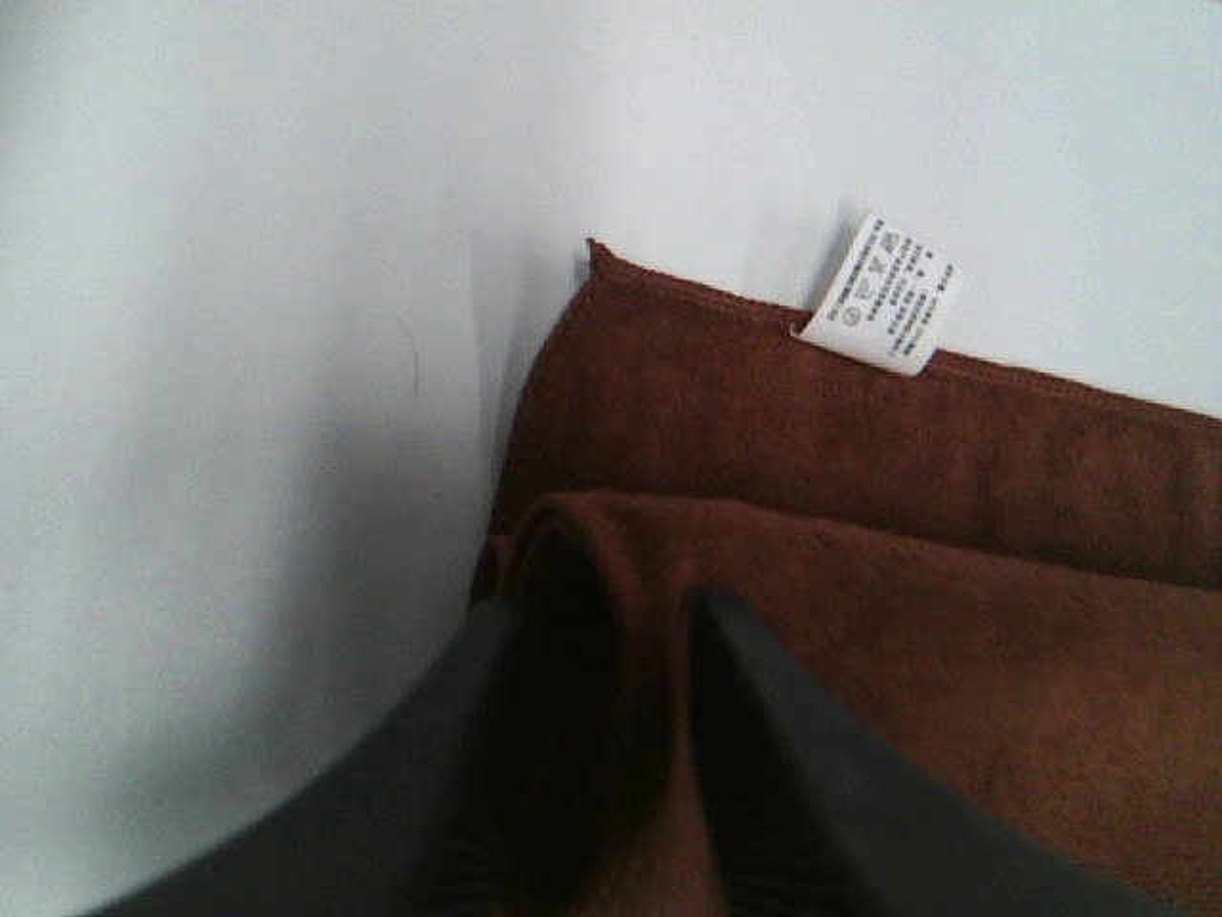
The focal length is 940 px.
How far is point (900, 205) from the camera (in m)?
0.210
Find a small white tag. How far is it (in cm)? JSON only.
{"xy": [881, 316], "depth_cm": 19.4}
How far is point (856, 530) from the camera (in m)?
0.168
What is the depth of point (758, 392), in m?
0.191
